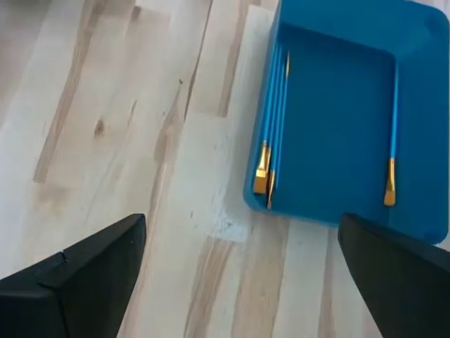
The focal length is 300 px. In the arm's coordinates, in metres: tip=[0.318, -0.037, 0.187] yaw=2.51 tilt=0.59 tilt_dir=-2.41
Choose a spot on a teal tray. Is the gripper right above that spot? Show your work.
Teal tray: pixel (346, 38)
Where the gripper would land: (199, 236)
Gap right in the picture ~ 0.181 m
Gap up in the picture ~ 0.242 m
Picture right, in the arm's axes = (cos(yaw), sin(yaw)) = (cos(2.51), sin(2.51)) = (-0.807, 0.590)
Picture up, in the arm's axes = (-sin(yaw), cos(yaw)) = (-0.590, -0.807)
Move = gap right * picture right + gap up * picture up = 0.181 * (-0.807, 0.590) + 0.242 * (-0.590, -0.807) = (-0.289, -0.089) m
New position = tip + move = (0.318, -0.037) + (-0.289, -0.089) = (0.029, -0.126) m
Length of the move = sqrt((-0.289)**2 + (-0.089)**2) = 0.302 m
Lined up (within 0.02 m)? 0.302 >= 0.02, so no
